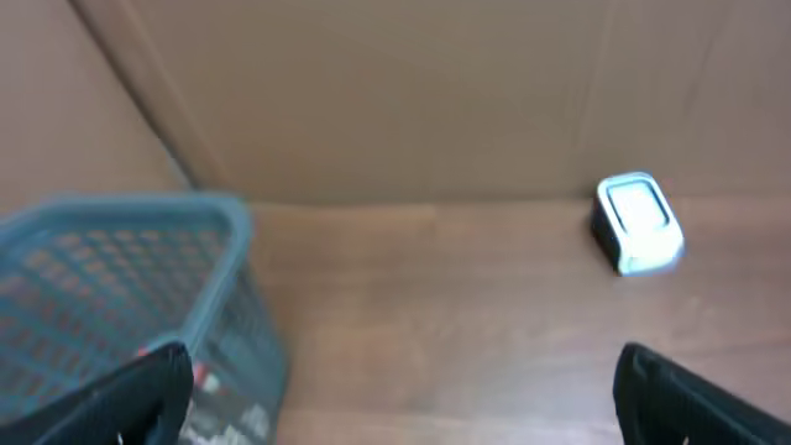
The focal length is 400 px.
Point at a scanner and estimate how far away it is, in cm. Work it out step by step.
Pixel: (638, 223)
Opposite edges: (609, 177), (658, 270)
Size in pixels = sqrt((658 - 609)^2 + (270 - 177)^2) = 105 px
True size ≈ 16.3 cm
Depth = focal length * true size / size in pixels = 400 * 16.3 / 105 = 62.1 cm
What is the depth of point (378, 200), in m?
0.777
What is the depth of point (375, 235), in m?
0.750
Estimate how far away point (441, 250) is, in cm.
70.5
